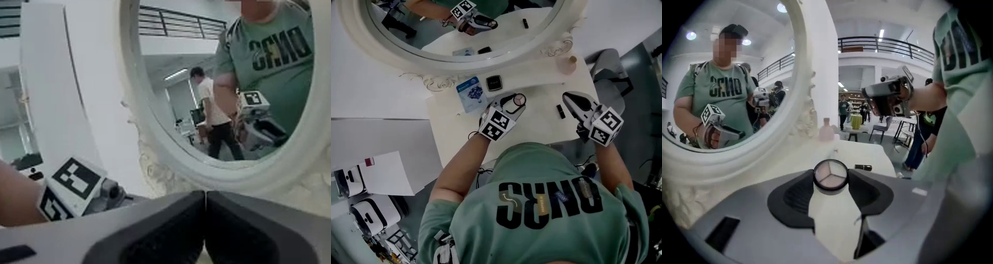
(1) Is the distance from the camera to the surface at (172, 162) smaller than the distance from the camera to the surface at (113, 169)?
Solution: yes
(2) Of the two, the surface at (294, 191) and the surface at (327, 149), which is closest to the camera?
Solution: The surface at (327, 149) is nearer.
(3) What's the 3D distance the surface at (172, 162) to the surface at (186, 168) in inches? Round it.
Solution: Approximately 2 inches.
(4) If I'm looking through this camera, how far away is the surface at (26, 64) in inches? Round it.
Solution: Approximately 36 inches.
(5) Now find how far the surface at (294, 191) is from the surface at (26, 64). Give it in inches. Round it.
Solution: About 49 inches apart.
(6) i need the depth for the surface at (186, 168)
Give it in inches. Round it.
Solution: It's 18 inches away.
